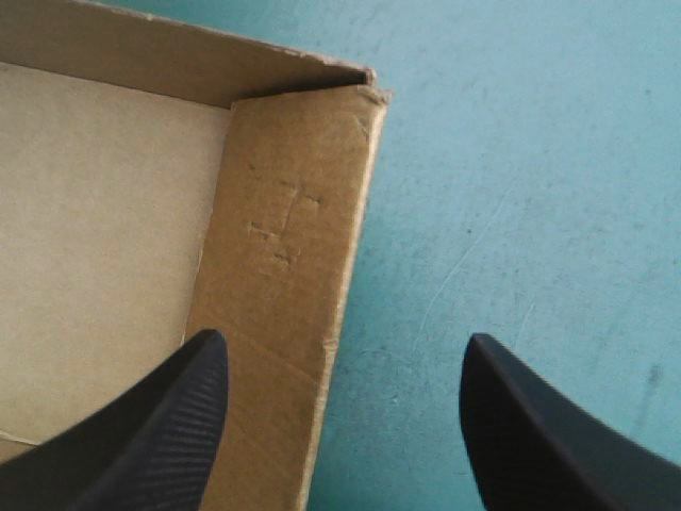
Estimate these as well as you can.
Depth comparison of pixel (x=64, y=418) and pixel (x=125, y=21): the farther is pixel (x=64, y=418).
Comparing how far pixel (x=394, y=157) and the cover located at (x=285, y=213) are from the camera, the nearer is the cover located at (x=285, y=213).
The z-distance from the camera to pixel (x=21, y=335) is 24.9 centimetres.
